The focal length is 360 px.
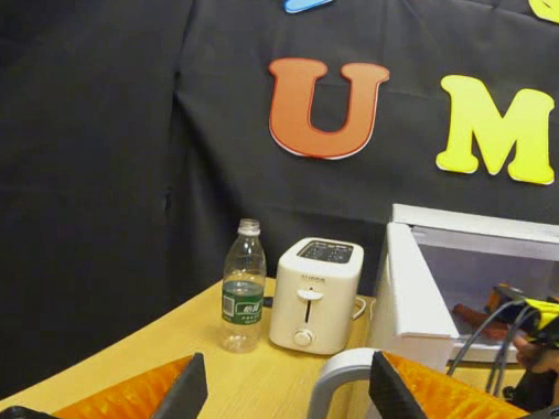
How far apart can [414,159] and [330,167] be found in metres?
0.207

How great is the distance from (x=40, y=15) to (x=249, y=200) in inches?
27.57

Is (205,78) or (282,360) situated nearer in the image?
(282,360)

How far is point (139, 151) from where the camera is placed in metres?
0.770

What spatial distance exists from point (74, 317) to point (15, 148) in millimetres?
433

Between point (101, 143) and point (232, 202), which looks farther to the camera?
point (232, 202)

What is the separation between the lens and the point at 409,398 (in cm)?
9.9

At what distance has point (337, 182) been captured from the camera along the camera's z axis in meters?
0.836

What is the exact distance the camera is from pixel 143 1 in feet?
2.206

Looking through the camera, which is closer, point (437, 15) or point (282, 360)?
point (282, 360)

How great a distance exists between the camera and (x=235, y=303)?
1.490 ft

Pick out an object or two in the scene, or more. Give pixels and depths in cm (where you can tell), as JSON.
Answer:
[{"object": "oven", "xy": [492, 265]}, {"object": "plastic water bottle", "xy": [243, 287]}, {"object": "open door", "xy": [409, 303]}, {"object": "white toaster", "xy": [315, 294], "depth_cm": 45.4}]

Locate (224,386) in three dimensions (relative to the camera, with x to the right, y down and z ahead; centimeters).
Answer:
(-6.9, 24.3, 37.5)

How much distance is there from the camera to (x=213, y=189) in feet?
2.939

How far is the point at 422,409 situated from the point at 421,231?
356 mm

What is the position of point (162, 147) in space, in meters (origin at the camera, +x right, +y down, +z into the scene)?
(-0.288, -0.172, 0.820)

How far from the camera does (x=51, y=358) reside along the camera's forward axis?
61.6 cm

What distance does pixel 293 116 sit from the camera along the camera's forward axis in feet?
2.774
